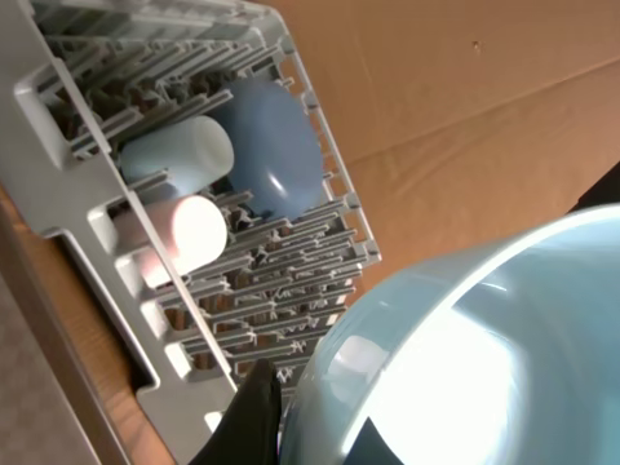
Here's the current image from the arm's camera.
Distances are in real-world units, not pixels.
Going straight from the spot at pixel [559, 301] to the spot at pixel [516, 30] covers 747 millimeters.
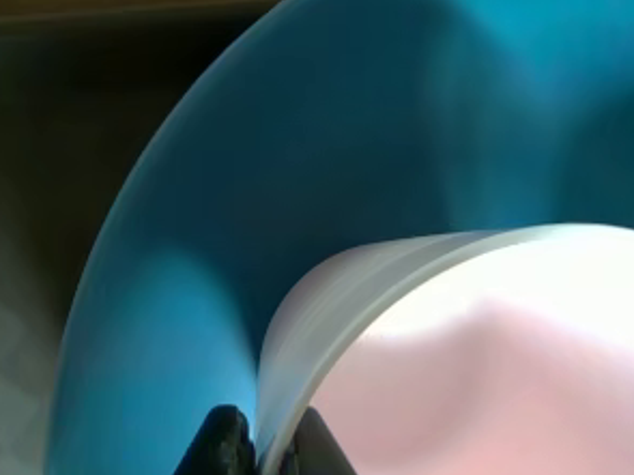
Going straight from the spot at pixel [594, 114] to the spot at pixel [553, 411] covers 81 millimeters.
